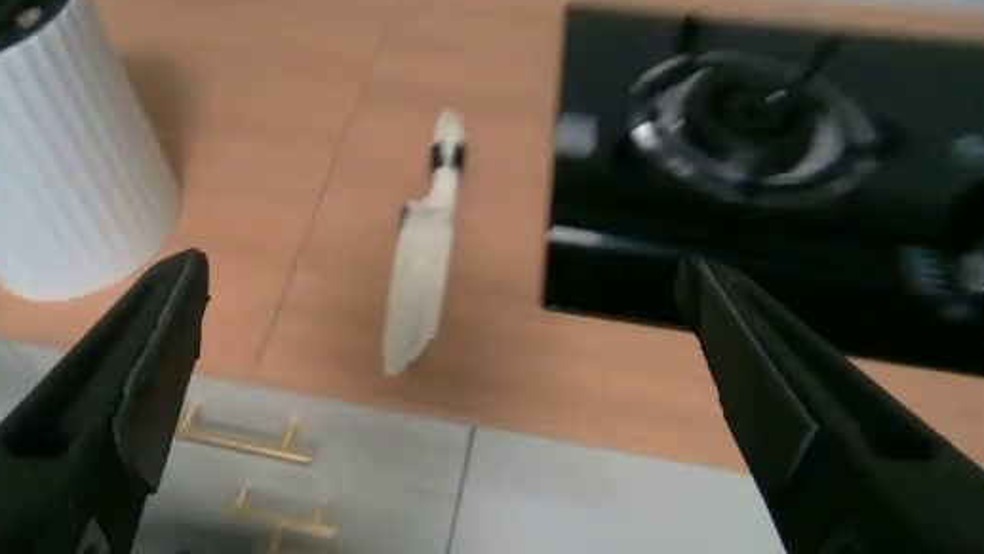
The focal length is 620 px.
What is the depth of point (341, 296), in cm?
47.3
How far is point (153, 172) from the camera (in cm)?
47.5
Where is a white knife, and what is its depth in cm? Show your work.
Pixel: (427, 227)
Edge pixels: (397, 239), (452, 247)
Apparent size = √((452 − 397)² + (247 − 239)²) = 56 px
Physical size ≈ 4.3 cm
Distance = focal length × physical size / apparent size = 620 × 4.3 / 56 = 47.6 cm
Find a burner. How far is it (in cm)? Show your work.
Pixel: (756, 132)
Edge pixels: (630, 114), (876, 144)
Apparent size = √((876 − 630)² + (144 − 114)²) = 248 px
Physical size ≈ 21.5 cm
Distance = focal length × physical size / apparent size = 620 × 21.5 / 248 = 53.8 cm
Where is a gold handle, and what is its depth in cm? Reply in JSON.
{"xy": [282, 450], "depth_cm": 53.0}
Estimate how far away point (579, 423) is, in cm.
42.1
